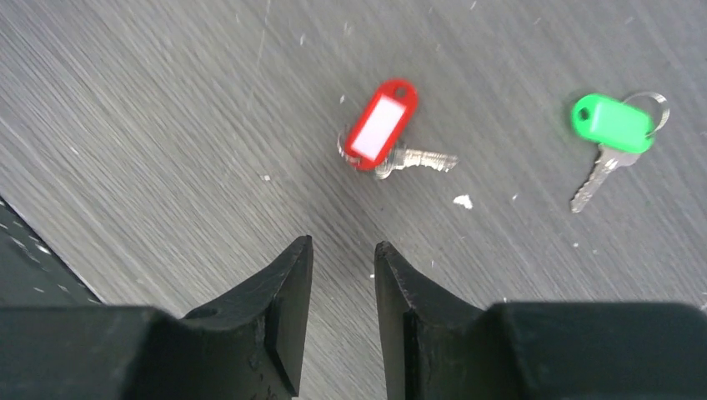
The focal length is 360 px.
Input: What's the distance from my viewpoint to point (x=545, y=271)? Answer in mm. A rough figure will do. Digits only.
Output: 198
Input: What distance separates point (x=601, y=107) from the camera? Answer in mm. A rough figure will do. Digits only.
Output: 174
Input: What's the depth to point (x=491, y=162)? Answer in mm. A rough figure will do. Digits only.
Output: 188
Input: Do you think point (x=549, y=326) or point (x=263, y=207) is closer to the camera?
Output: point (x=549, y=326)
